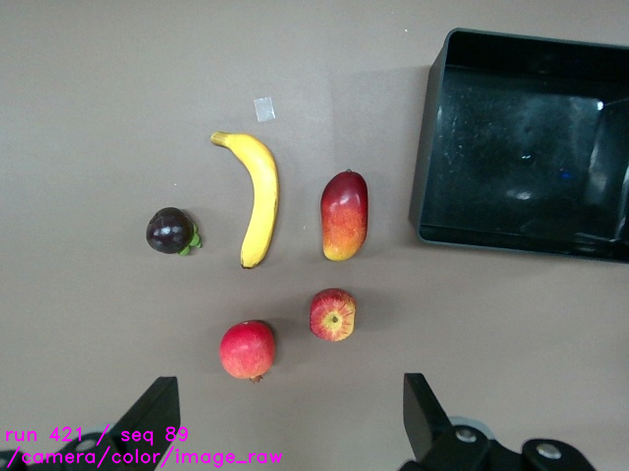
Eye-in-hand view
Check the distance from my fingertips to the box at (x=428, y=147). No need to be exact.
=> It's 38 cm.
